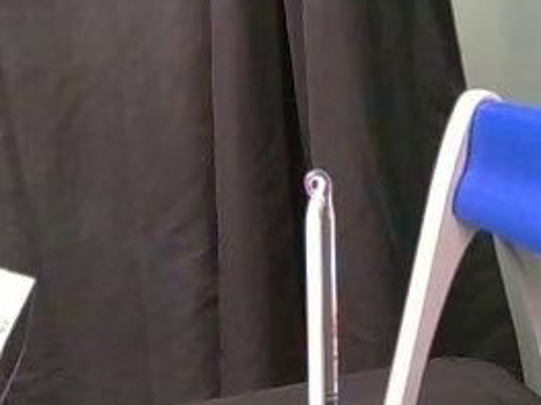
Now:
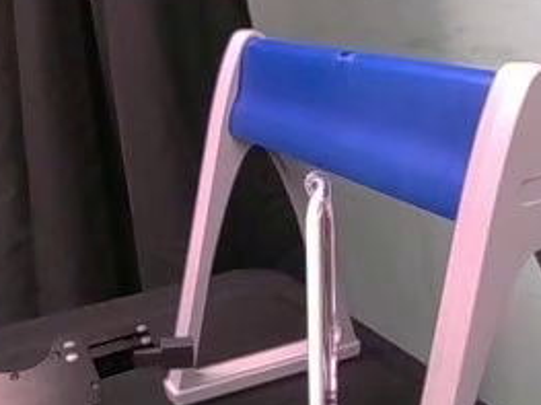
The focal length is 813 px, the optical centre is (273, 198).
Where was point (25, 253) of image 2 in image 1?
[212, 314]
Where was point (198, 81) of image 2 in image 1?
[403, 139]
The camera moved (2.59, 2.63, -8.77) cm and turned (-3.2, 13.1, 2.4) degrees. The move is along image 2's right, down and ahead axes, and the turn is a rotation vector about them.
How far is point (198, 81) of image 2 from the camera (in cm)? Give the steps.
In image 1: (403, 139)
Lens distortion: small
Corrected for the turn = (403, 139) rotated by (3.2, -13.1, -2.4) degrees = (213, 92)
Parallax in x = 213 - 198 = 15 px
Pixels from centre = 213 - 273 = -60 px
Depth = (focal length · move right - pixels from centre · move ahead) / parallax = (813 · 2.59 - (-60) · (-8.77)) / 15 = (2105.67 - 526.2) / 15 = 1579.47 / 15 = 105.3 cm
